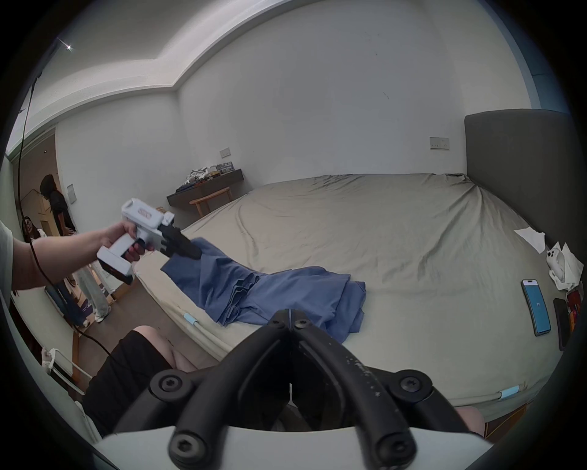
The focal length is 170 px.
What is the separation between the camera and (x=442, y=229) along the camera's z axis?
44.1 centimetres

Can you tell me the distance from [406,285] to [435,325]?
0.12 metres

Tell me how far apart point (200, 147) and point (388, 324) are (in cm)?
263.8

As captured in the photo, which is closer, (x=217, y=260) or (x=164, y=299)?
(x=217, y=260)

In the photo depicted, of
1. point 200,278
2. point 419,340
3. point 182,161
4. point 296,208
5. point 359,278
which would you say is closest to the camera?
point 419,340

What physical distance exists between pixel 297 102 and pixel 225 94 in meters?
0.93

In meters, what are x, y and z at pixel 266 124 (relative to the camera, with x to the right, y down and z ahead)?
(-0.265, -1.096, 1.471)

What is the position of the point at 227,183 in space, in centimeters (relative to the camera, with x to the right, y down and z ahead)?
(-72.2, -56.5, 174.1)

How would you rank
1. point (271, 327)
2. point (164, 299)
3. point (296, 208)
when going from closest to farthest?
point (271, 327) → point (164, 299) → point (296, 208)

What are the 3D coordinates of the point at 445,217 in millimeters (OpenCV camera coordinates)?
(582, -68, 494)

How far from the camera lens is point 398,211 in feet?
2.05

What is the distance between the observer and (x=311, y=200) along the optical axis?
0.97 metres

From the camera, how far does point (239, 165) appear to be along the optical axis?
1875 millimetres

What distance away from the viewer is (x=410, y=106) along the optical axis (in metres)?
0.88

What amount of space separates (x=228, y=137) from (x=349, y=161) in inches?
54.66

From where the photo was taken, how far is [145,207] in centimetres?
30.3

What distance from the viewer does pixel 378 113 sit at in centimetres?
102.9

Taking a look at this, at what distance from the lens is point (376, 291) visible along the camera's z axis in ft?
1.10

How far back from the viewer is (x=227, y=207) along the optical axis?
130.5 cm

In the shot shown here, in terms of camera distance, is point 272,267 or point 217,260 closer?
point 217,260

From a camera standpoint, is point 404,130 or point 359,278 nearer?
point 359,278

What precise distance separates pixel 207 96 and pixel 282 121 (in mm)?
1174

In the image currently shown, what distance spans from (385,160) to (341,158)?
0.37 m
